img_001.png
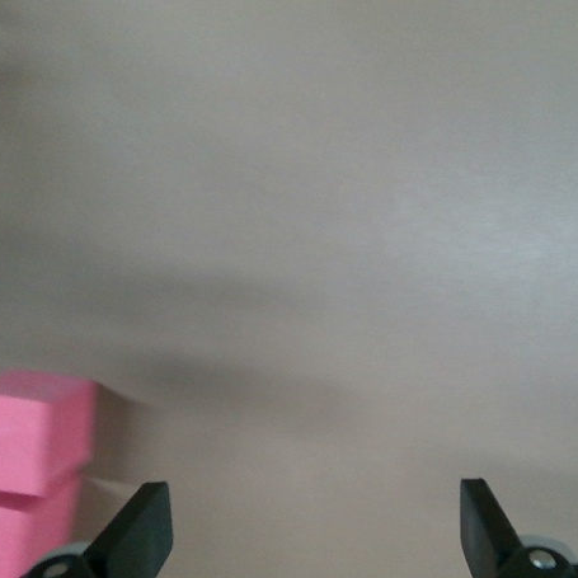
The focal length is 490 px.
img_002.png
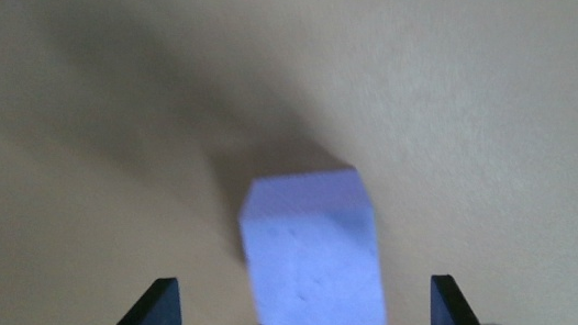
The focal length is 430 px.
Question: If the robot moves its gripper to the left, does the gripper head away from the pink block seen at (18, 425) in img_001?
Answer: no

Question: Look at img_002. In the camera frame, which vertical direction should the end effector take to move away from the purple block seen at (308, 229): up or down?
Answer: down

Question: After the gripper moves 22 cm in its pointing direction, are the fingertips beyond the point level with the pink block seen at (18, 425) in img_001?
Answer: yes

